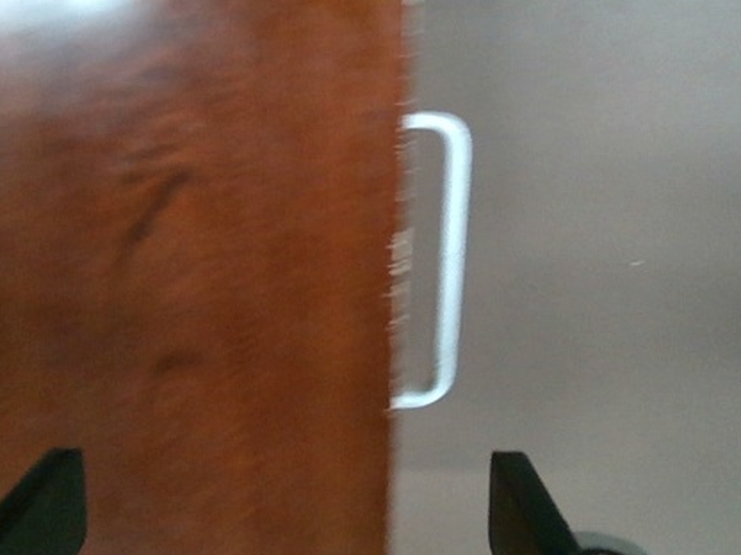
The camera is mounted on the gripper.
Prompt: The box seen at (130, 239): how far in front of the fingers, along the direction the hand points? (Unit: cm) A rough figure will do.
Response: 16 cm in the pointing direction.

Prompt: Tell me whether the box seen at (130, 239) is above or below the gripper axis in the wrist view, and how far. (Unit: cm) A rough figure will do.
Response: Approximately 4 cm up.

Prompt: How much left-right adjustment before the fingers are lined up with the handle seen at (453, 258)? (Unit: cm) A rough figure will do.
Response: 11 cm right or so.

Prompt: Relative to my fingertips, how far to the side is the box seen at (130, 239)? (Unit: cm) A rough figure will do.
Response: Maybe 8 cm left.

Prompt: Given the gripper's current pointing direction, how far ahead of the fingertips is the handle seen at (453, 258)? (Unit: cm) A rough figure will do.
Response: 38 cm forward.

